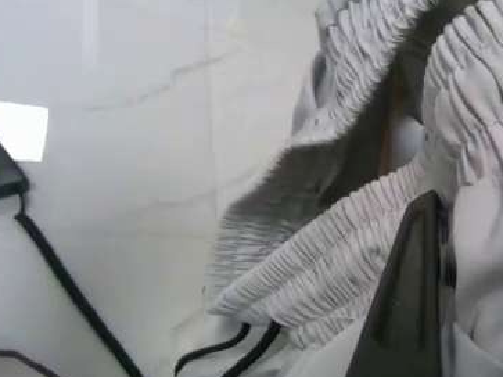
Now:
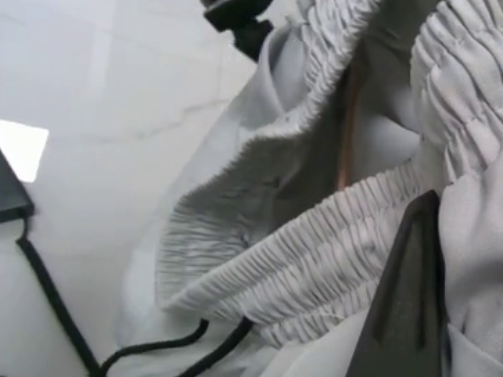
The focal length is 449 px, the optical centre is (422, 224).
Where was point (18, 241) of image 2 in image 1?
[17, 217]
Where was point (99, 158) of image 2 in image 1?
[89, 128]
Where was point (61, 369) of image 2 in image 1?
[76, 341]
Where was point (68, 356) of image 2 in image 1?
[82, 329]
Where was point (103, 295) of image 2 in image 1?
[109, 267]
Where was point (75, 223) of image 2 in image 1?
[73, 196]
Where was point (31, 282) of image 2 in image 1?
[35, 257]
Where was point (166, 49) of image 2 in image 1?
[148, 8]
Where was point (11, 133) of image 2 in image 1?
out of view
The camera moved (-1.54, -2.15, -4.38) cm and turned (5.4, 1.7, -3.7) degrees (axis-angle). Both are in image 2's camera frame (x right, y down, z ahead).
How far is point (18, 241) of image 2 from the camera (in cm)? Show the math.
Same point in image 1: (17, 217)
Lens distortion: too large to triangulate
Depth by eye ~ 98.7 cm
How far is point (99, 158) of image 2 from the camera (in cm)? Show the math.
Same point in image 1: (89, 128)
Lens distortion: too large to triangulate
Depth by eye ~ 118.2 cm
